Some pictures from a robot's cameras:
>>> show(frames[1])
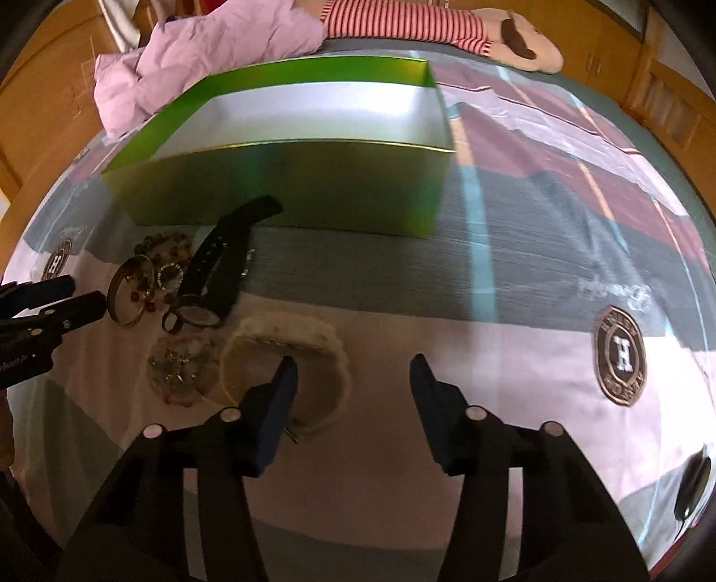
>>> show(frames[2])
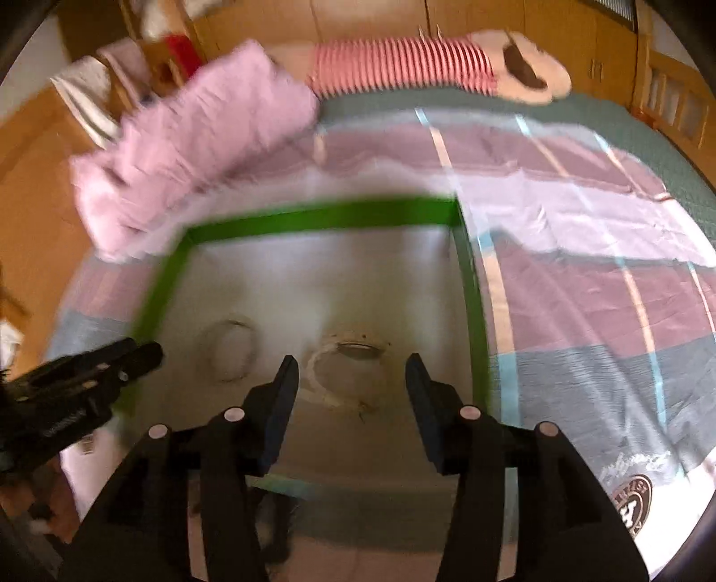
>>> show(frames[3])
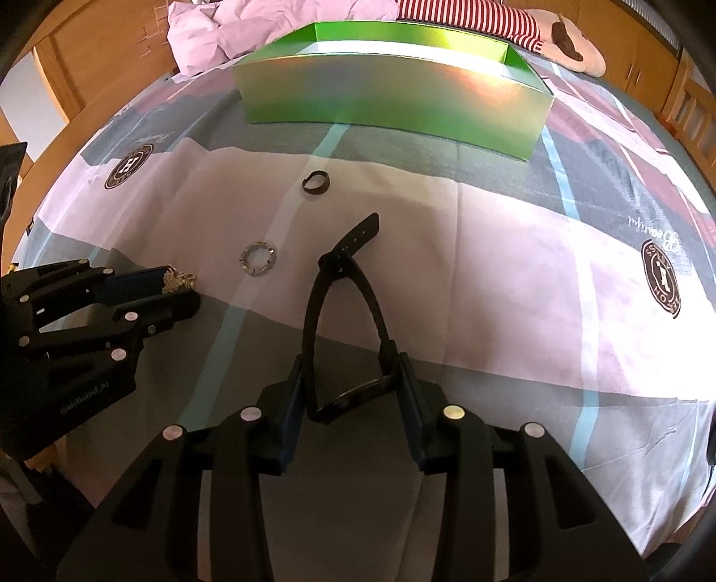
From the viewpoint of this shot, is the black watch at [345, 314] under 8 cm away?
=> no
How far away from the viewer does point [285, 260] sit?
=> 15.5 cm
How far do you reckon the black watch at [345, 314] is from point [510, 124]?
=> 19.6 cm
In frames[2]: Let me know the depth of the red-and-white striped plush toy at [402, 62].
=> 55.8 cm
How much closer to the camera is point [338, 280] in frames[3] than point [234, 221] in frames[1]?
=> 2.3 cm
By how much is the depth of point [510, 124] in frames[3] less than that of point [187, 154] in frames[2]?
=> 20.9 cm
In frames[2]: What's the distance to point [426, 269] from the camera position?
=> 24.3 cm
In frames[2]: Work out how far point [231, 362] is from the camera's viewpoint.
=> 22.8 cm
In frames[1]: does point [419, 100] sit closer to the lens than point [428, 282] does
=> no
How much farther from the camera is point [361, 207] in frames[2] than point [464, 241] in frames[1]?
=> 3.7 cm
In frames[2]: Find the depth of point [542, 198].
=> 27.9 cm
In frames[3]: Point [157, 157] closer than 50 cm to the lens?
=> yes
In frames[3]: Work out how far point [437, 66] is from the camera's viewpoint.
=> 14.3 cm
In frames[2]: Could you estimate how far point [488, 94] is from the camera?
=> 52.9 cm
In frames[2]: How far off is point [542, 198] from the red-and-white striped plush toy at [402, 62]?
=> 59.4 cm
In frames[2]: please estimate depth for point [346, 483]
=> 16.0 cm
